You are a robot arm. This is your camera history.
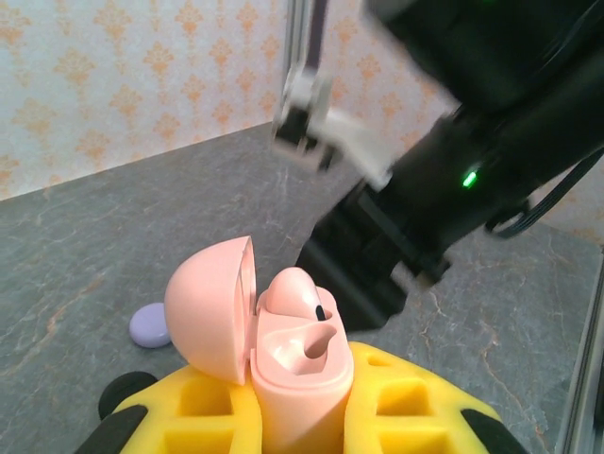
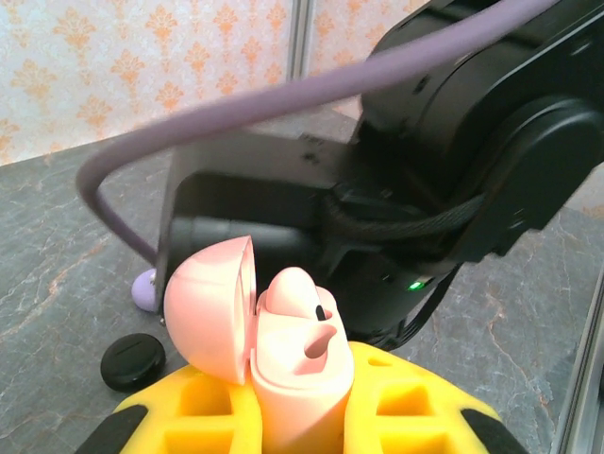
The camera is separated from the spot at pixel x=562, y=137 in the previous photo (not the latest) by 152 mm.
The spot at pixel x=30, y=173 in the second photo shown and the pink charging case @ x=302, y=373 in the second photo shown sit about 592 mm from each other.
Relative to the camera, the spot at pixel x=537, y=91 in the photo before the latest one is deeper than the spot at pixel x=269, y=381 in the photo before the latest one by 85 mm.
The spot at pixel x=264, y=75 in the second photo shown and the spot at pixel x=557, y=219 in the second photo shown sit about 663 mm from each other.
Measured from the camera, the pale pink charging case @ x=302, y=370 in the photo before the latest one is 74 mm away.
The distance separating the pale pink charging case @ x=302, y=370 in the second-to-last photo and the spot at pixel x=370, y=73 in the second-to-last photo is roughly 820 mm.
